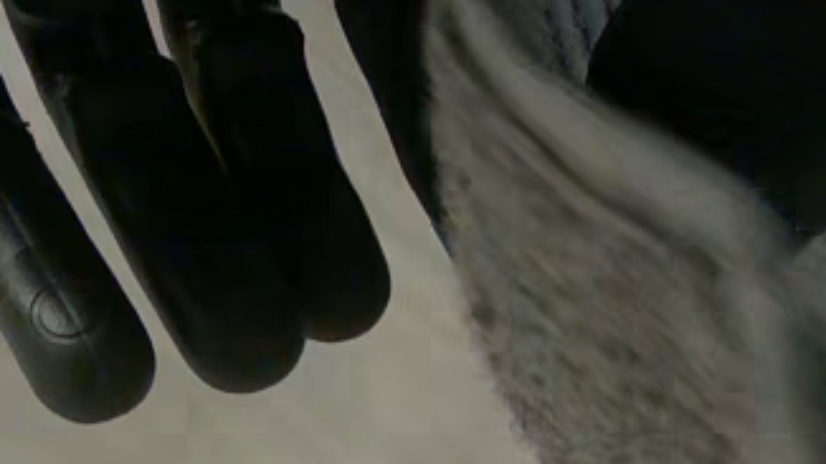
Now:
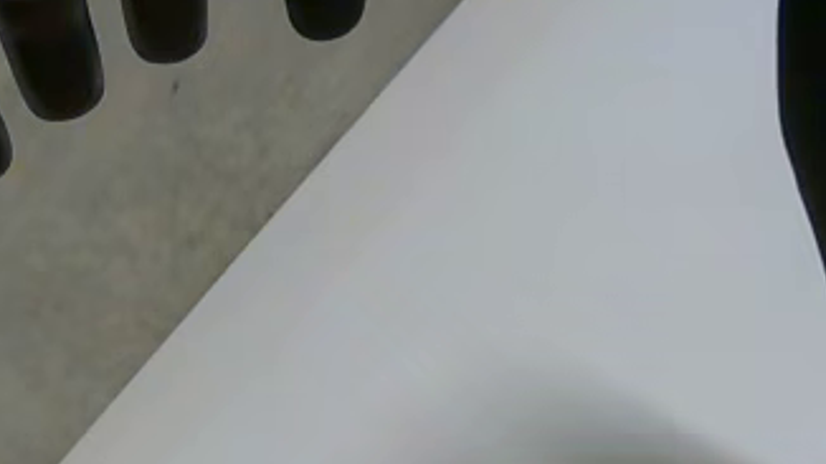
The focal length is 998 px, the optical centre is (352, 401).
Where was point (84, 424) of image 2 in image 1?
out of view
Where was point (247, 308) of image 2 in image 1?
out of view
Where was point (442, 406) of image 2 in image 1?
out of view
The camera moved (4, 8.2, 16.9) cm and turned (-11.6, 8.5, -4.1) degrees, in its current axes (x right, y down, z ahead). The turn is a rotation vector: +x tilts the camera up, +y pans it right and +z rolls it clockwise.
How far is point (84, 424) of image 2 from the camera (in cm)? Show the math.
Same point in image 1: out of view, so can't triangulate
Depth ≈ 66.9 cm
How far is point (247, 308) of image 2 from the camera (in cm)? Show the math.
Same point in image 1: out of view, so can't triangulate
Depth ≈ 57.4 cm
